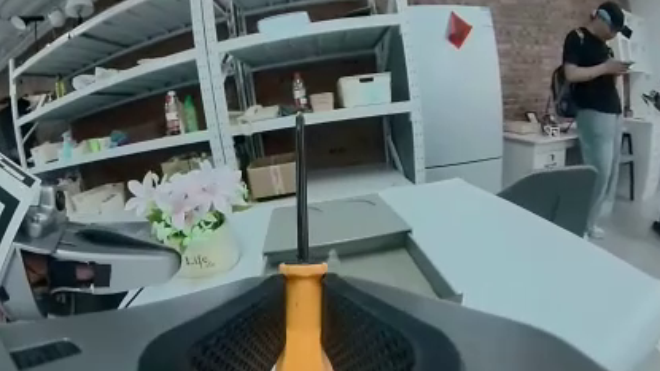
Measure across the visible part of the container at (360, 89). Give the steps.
Physical size ~ 25.3 cm
Edge pixels: (337, 93), (390, 87)
Size in pixels = sqrt((390 - 337)**2 + (93 - 87)**2) = 53 px
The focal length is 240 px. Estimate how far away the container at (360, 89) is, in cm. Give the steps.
Depth = focal length * physical size / size in pixels = 240 * 25.3 / 53 = 114.6 cm
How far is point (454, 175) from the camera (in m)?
1.186
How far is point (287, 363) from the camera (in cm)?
9.5
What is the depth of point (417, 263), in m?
0.321
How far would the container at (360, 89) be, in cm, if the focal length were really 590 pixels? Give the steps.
Depth = focal length * physical size / size in pixels = 590 * 25.3 / 53 = 281.6 cm
